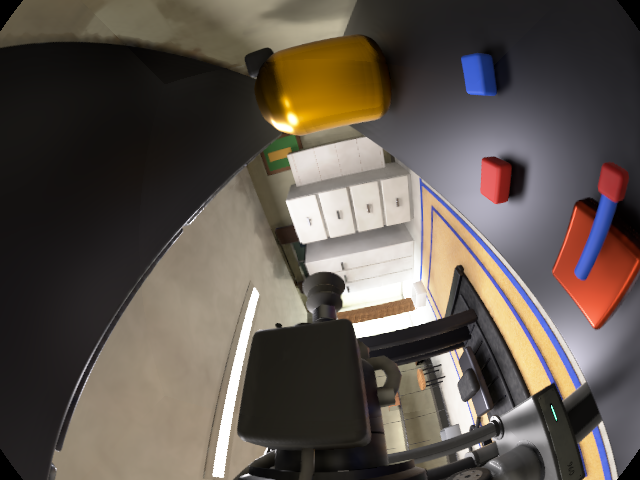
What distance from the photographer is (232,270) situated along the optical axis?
3.156 meters

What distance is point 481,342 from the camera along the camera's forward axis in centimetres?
178.9

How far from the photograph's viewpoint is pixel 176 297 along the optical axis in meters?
1.905

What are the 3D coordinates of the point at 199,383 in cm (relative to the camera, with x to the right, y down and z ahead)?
(-122.8, 146.3, 180.3)

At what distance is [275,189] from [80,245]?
455.6 cm

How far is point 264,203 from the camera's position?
192.93 inches

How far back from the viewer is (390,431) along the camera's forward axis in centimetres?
345.5

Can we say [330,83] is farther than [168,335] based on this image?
No

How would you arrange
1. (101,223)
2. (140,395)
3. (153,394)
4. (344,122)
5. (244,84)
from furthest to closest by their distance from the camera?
(244,84)
(153,394)
(140,395)
(344,122)
(101,223)

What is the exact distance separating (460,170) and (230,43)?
55.81 inches

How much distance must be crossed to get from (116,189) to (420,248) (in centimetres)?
432.6

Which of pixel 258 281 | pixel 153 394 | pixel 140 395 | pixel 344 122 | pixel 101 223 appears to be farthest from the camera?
pixel 258 281

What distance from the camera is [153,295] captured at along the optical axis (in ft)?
5.287

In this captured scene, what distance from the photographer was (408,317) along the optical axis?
5800 millimetres

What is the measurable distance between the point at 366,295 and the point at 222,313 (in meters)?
4.715

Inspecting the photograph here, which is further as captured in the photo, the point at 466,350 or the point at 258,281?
the point at 258,281

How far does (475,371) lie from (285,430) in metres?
2.497

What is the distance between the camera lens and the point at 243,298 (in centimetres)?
328.0

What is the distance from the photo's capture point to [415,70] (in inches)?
21.09

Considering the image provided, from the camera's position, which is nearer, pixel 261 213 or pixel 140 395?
pixel 140 395

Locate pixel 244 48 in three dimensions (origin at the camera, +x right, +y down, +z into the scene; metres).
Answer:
(-0.512, -1.298, 1.120)

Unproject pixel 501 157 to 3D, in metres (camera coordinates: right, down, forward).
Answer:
(0.347, -0.158, 0.324)

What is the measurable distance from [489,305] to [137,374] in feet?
10.402
